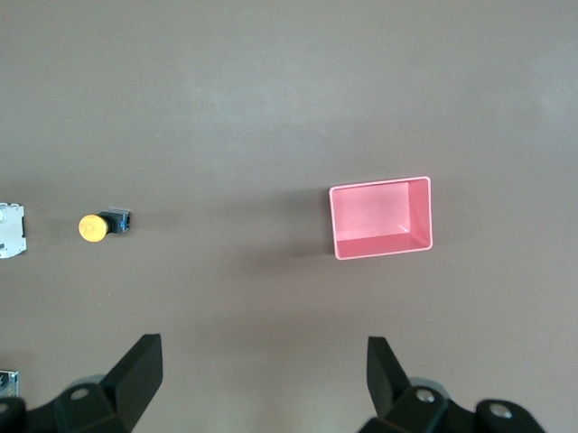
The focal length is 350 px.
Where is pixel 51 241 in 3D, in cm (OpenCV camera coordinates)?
(-39.3, 3.9, 56.9)

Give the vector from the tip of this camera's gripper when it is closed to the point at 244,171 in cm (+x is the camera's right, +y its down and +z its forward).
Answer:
(-6.4, -13.3, 39.0)

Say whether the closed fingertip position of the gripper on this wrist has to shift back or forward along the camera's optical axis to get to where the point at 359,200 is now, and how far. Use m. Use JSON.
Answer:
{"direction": "forward", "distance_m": 0.402}

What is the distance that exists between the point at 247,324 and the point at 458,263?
37.6 cm

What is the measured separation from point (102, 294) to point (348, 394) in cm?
46.9

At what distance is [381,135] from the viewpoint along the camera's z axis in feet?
1.795

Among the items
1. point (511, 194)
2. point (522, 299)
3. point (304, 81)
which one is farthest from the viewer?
point (522, 299)

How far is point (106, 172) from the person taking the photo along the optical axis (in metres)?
0.549

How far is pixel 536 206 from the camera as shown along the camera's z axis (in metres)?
0.574

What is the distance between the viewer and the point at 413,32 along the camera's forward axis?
51.8 centimetres

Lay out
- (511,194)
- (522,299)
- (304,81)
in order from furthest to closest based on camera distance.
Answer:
1. (522,299)
2. (511,194)
3. (304,81)

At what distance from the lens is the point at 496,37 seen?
1.710 ft

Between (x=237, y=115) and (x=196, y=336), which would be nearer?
(x=237, y=115)

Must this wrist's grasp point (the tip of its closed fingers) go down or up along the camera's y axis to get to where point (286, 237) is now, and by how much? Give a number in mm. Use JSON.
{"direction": "up", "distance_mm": 27}

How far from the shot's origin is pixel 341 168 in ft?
1.824

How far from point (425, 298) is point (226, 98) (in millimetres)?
467

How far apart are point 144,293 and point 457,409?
57.3 cm

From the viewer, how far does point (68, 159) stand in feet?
1.784

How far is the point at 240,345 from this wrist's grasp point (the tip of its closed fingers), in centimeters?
48.5

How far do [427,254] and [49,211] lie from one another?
62.5cm

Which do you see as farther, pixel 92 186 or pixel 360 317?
pixel 360 317

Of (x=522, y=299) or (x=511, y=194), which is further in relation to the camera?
(x=522, y=299)

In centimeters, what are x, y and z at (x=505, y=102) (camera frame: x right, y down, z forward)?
(33.4, -18.1, 54.0)

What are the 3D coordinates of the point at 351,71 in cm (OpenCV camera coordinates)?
(9.1, -22.2, 52.7)

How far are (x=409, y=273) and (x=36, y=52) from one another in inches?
26.57

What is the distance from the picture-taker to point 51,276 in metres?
0.581

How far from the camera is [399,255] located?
586 millimetres
